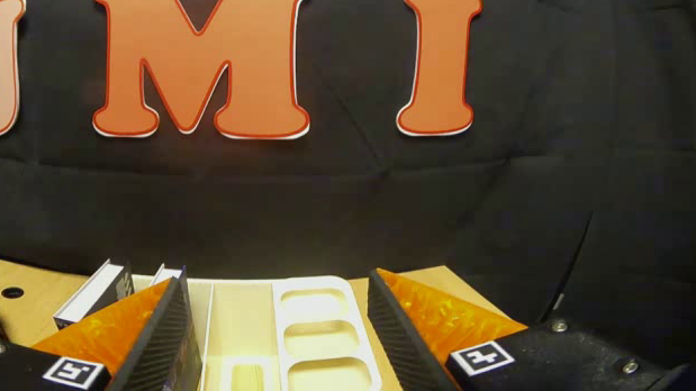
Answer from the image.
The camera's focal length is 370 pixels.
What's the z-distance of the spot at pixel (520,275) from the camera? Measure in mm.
889 mm.
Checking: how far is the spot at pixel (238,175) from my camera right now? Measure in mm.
580 mm.
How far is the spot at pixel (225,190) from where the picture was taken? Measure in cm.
59.2 cm.
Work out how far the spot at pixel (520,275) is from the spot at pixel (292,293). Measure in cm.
69.4 cm.
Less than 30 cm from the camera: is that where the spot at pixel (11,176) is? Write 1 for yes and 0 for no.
0
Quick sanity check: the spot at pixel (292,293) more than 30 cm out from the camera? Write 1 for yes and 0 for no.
1
